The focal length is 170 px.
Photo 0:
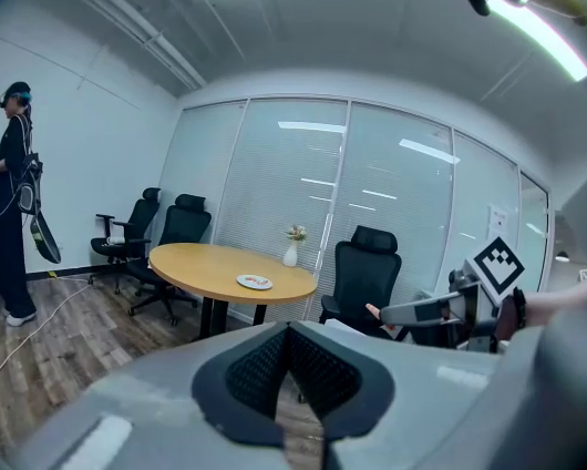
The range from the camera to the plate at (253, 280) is 0.7 metres.
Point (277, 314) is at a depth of 1.4 metres.
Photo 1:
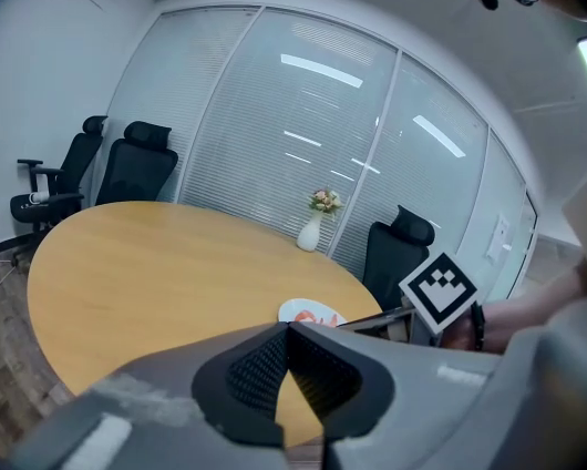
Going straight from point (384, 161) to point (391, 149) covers 0.1 metres.
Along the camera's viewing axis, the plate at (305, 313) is 0.3 metres out.
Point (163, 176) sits 0.8 metres from the camera.
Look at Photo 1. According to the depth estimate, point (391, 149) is 0.9 metres from the camera.
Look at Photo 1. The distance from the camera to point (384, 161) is 0.9 metres.
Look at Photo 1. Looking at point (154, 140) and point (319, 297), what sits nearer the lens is point (319, 297).
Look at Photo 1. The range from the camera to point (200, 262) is 0.3 metres.
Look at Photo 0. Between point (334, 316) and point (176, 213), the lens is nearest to point (334, 316).
